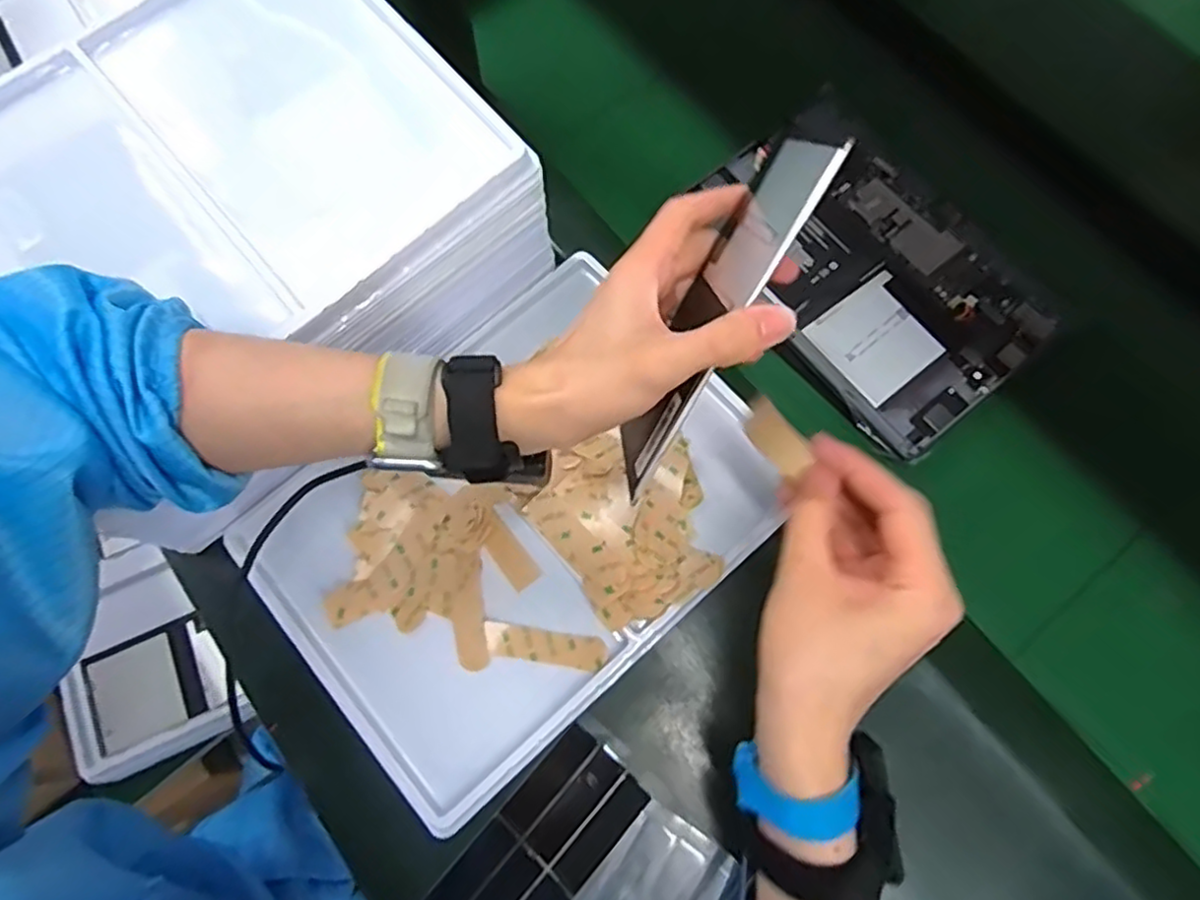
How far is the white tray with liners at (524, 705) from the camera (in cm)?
45.5
